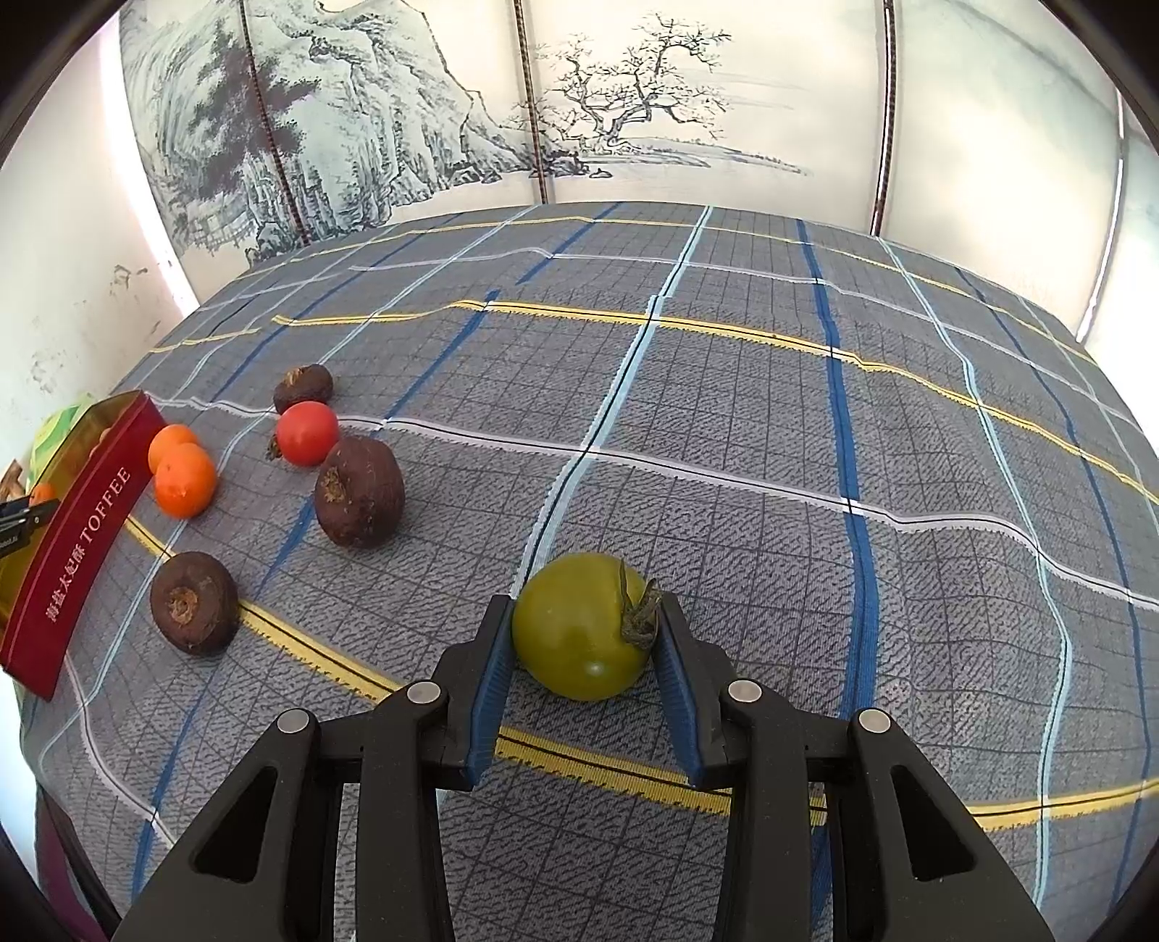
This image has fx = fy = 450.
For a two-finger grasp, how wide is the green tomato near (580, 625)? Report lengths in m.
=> Approx. 0.036 m
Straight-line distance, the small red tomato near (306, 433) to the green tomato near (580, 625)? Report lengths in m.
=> Approx. 0.153 m
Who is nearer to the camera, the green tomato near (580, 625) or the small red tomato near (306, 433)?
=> The green tomato
